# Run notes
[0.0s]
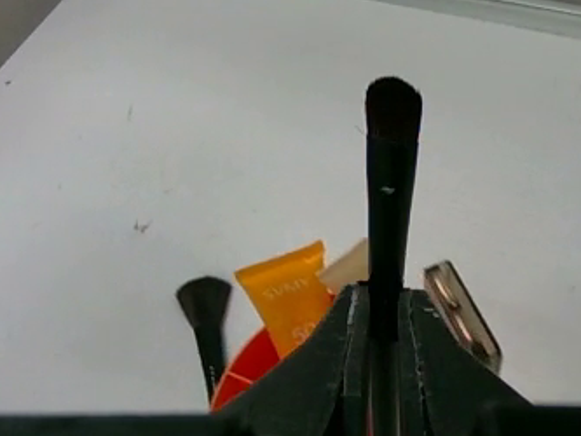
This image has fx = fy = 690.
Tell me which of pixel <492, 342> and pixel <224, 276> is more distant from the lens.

pixel <224, 276>

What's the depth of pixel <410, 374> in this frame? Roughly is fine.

97 mm

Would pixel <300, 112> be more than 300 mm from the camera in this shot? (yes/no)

yes

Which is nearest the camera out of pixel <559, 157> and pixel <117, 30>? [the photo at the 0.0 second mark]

pixel <559, 157>

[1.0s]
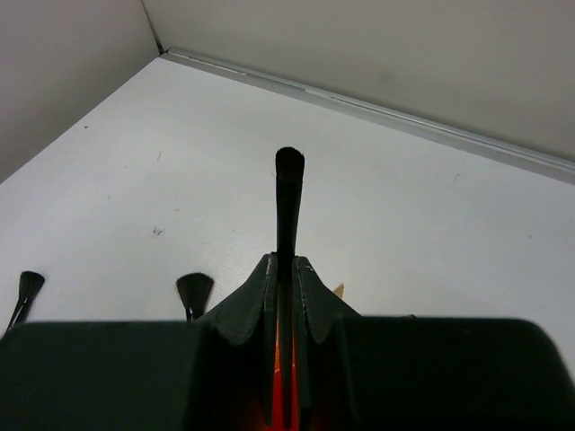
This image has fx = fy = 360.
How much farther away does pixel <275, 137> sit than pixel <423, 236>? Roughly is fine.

118 mm

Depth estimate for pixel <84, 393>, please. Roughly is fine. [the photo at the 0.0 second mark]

505 mm

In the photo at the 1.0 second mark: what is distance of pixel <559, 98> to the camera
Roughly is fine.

397 mm

